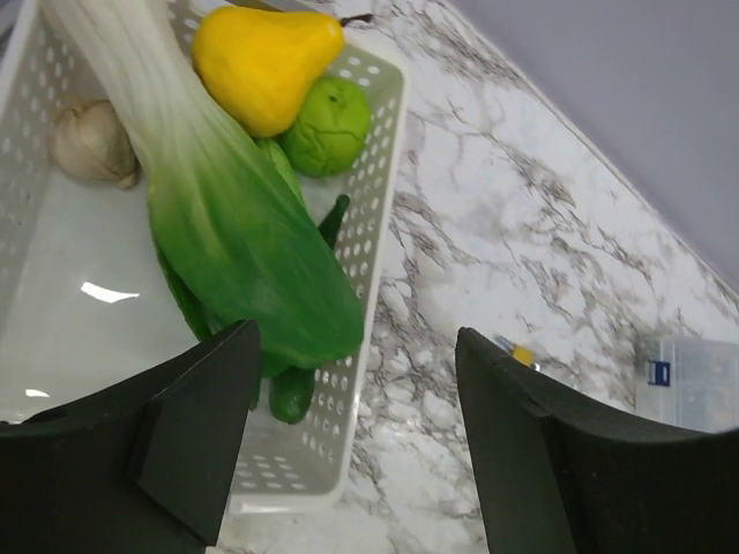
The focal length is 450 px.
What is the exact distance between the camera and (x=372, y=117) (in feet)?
1.091

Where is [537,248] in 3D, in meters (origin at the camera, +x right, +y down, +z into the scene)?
(0.167, -0.034, 0.457)

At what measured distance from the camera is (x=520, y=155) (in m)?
0.459

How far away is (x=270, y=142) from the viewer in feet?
0.984

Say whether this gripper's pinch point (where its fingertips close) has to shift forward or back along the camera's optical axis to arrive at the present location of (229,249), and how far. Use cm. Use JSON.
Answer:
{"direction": "forward", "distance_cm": 6.0}

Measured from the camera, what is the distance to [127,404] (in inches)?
3.18

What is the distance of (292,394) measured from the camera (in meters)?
0.290

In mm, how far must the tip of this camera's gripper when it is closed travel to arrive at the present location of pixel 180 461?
70

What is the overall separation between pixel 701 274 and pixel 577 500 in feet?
2.139

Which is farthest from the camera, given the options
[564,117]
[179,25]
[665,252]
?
[665,252]

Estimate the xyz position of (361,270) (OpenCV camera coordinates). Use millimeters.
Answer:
(-7, -8, 296)

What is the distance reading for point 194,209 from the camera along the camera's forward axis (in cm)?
21.0

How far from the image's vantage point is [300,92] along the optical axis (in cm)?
27.2

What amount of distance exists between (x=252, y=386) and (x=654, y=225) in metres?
0.562

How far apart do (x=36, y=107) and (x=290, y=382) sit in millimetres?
208

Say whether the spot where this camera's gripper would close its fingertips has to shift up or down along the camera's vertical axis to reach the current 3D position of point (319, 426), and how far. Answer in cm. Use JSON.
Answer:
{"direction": "down", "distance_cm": 7.6}

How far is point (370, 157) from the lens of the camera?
0.323 metres

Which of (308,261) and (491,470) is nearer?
(491,470)

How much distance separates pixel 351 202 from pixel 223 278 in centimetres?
15.1

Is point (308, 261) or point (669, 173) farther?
point (669, 173)

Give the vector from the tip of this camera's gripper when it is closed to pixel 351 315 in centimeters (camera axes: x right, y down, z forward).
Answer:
(-0.5, -0.1, 9.6)

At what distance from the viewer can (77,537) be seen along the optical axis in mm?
64

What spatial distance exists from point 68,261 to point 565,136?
47.5cm

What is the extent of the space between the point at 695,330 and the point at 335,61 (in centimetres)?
54.4

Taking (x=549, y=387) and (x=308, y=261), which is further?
(x=308, y=261)

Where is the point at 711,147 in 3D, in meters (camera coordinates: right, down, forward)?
(0.334, -0.133, 0.440)

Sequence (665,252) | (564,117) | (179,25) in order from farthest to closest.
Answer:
(665,252), (564,117), (179,25)
